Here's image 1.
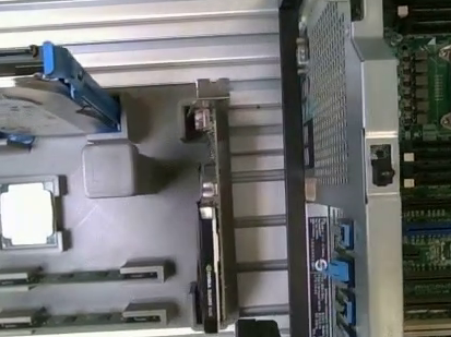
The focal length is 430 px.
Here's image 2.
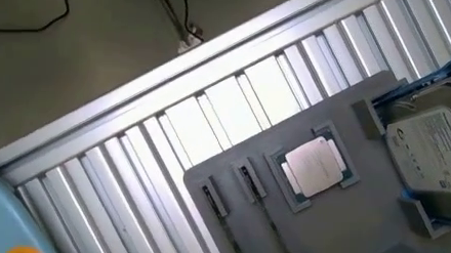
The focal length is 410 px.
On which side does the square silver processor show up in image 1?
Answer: left
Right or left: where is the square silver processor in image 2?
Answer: right
